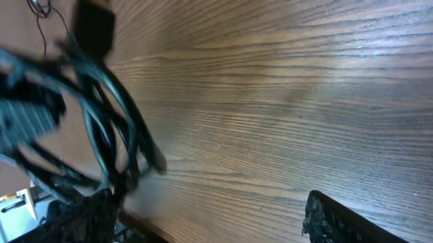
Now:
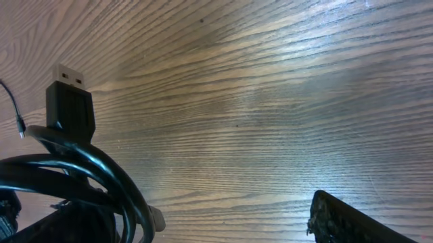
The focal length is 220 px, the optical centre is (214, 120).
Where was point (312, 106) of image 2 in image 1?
[397, 112]
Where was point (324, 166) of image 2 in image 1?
[393, 180]
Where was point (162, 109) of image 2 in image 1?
[223, 85]
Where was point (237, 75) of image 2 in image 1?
[314, 63]
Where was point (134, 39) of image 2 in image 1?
[210, 10]
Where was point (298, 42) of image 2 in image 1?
[401, 37]
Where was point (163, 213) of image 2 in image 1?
[201, 185]
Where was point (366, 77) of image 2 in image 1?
out of view
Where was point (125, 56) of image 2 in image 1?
[197, 26]
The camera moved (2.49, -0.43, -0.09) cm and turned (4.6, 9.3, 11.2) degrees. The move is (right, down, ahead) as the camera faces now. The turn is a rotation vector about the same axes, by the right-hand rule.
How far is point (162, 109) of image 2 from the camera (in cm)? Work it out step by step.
In image 1: (223, 85)
Lens distortion: small
Corrected for the turn = (223, 85) rotated by (-4.6, -9.3, -11.2) degrees = (182, 105)
Shift in x = 182 − 162 = 20 px
Pixels from centre = 182 − 214 = -32 px
Depth = (focal length × move right − pixels from centre × move ahead) / shift = (220 × 2.49 − (-32) × (-0.09)) / 20 = (547.8 − 2.88) / 20 = 544.92 / 20 = 27.2 cm
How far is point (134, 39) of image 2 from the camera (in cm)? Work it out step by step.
In image 1: (210, 10)
Lens distortion: small
Corrected for the turn = (210, 10) rotated by (-4.6, -9.3, -11.2) degrees = (155, 35)
Shift in x = 155 − 134 = 21 px
Pixels from centre = 155 − 214 = -59 px
Depth = (focal length × move right − pixels from centre × move ahead) / shift = (220 × 2.49 − (-59) × (-0.09)) / 21 = (547.8 − 5.31) / 21 = 542.49 / 21 = 25.8 cm
